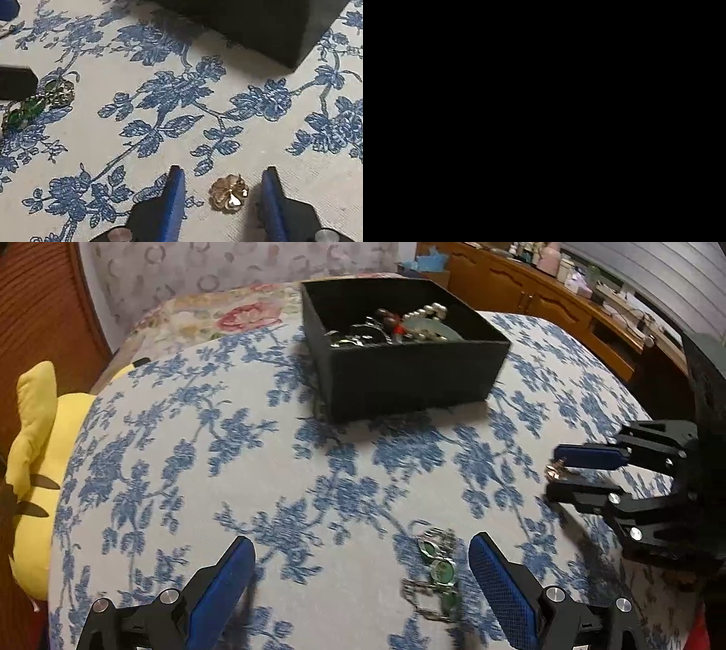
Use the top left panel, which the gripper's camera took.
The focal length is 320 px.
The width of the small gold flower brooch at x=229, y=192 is 16 mm.
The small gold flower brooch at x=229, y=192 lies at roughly 128 mm from the camera.
